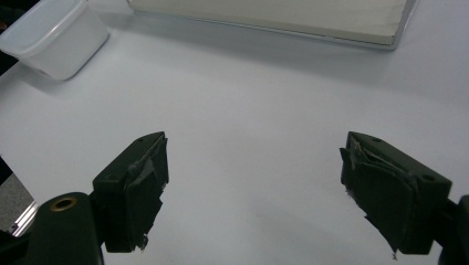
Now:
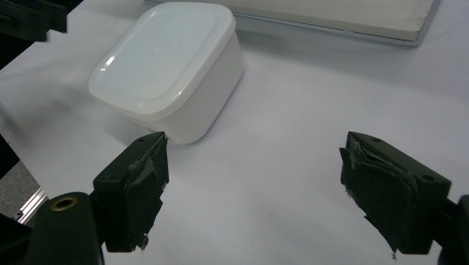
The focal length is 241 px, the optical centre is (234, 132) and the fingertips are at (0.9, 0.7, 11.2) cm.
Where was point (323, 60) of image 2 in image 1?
[305, 64]
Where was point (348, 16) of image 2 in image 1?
[327, 22]
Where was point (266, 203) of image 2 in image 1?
[261, 204]
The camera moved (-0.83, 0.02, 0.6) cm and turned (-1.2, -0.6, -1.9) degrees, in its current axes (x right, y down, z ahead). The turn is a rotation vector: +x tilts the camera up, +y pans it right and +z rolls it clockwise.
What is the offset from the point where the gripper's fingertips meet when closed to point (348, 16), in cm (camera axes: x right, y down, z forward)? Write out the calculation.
In image 1: (327, 22)
Lens distortion: small, but the point shifts too little to triangulate reliably
Estimated depth ≈ 22.8 cm
Right of the camera ≈ 11.0 cm
Down from the camera ≈ -11.1 cm
From the fingertips = (right, down, depth) - fingertips = (11.0, -11.1, 22.8) - (0.9, 0.7, 11.2) = (10.1, -11.8, 11.6) cm
Would the fingertips close on that exact spot? no
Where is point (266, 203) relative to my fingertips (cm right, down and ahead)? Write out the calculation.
In image 1: (261, 204)
Lens distortion: small
With the camera's turn undone = (261, 204) rotated by (1.2, 0.6, 1.9) degrees = (261, 200)
Parallax in x = 261 - 266 = -5 px, too small to triangulate
Estimated depth ≈ 18.1 cm
Right of the camera = (x - centre x) · depth / focal length = (266 - 234) · 18.1 / 241 = 2.4 cm
Down from the camera = (y - centre y) · depth / focal length = (203 - 132) · 18.1 / 241 = 5.3 cm
From the fingertips = (right, down, depth) - fingertips = (2.4, 5.3, 18.1) - (0.9, 0.7, 11.2) = (1.5, 4.6, 6.9) cm
Would the fingertips close on that exact spot? no
